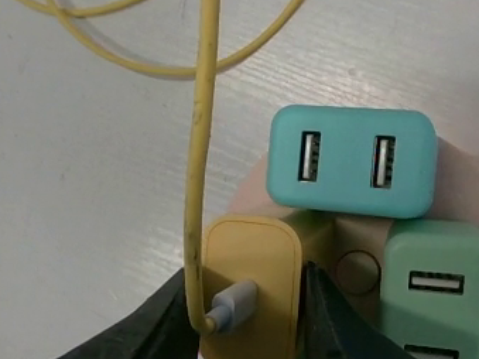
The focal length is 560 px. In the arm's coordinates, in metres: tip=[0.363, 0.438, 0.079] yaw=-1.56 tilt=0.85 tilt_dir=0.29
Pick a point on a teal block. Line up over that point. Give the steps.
Teal block: at (352, 160)
Spot straight below the gripper: (252, 282)
Offset right in the picture ≈ 0.027 m
Offset up in the picture ≈ 0.033 m
Picture right, in the arm's axes = (cos(yaw), sin(yaw)) = (cos(-1.56), sin(-1.56)) = (0.011, -1.000)
Picture up, in the arm's axes = (-sin(yaw), cos(yaw)) = (1.000, 0.011)
Move = offset right · picture right + offset up · picture up = 0.027 · (0.011, -1.000) + 0.033 · (1.000, 0.011) = (0.033, -0.027) m
Goal = tip + move = (0.363, 0.438) + (0.033, -0.027) = (0.396, 0.411) m
Length of the move = √(0.033² + (-0.027)²) = 0.043 m
Lined up to begin with (within 0.02 m)? 0.043 ≥ 0.02, so no
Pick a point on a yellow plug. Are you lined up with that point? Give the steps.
Yellow plug: at (250, 256)
Spot straight below the gripper: (252, 282)
Offset right in the picture ≈ 0.002 m
Offset up in the picture ≈ 0.008 m
Picture right, in the arm's axes = (cos(yaw), sin(yaw)) = (cos(-1.56), sin(-1.56)) = (0.011, -1.000)
Picture up, in the arm's axes = (-sin(yaw), cos(yaw)) = (1.000, 0.011)
Move = offset right · picture right + offset up · picture up = 0.002 · (0.011, -1.000) + 0.008 · (1.000, 0.011) = (0.008, -0.002) m
Goal = tip + move = (0.363, 0.438) + (0.008, -0.002) = (0.371, 0.436) m
Length of the move = √(0.008² + (-0.002)²) = 0.008 m
Lined up (within 0.02 m)? 0.008 < 0.02, so yes
